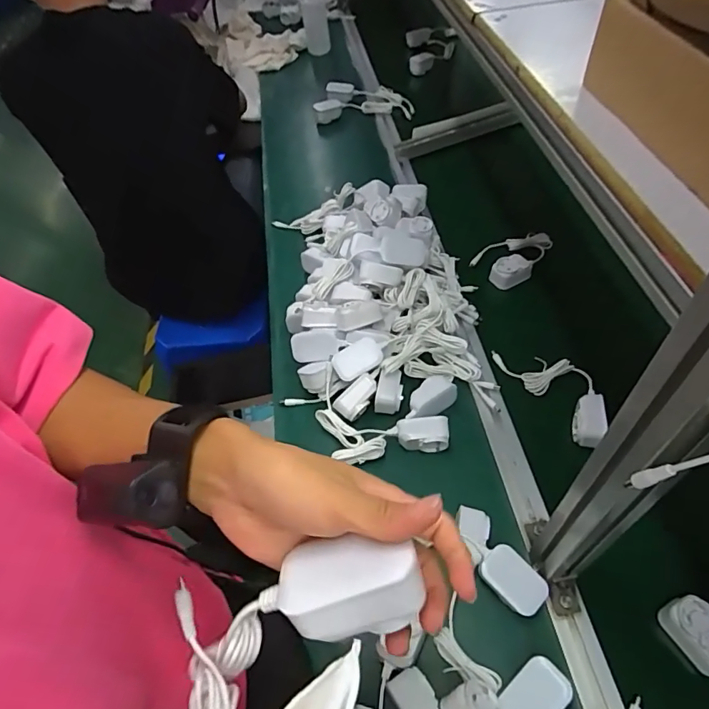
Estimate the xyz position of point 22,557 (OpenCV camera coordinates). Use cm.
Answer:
(-16.4, 10.1, 23.7)

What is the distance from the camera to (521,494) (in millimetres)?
616

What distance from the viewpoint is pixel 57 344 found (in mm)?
333

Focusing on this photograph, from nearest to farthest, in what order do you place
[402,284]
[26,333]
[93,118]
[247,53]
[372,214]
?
1. [26,333]
2. [402,284]
3. [372,214]
4. [93,118]
5. [247,53]

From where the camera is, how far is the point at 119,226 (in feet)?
3.969

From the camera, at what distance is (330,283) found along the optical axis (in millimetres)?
769

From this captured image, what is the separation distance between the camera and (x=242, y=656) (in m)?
0.263

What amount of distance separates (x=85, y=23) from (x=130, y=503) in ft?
3.573

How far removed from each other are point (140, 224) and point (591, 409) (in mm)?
1089

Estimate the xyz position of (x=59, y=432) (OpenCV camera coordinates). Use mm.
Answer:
(-189, 50, 310)

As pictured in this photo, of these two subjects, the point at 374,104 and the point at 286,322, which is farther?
the point at 374,104

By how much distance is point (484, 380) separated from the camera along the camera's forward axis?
71.2 cm

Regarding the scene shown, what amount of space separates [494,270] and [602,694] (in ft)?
1.979

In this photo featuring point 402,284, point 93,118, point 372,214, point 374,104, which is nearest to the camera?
point 402,284

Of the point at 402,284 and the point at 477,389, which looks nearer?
the point at 477,389

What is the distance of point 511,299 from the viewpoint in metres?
0.840

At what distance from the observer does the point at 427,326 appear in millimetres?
734

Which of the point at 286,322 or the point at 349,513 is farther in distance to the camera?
the point at 286,322

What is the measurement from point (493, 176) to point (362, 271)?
0.500 m

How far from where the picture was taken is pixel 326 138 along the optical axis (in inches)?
48.25

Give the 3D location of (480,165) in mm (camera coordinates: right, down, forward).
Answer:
(286, -425, 1095)

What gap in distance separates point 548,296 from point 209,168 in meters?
0.798

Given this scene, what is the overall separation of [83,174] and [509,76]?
1.025 metres
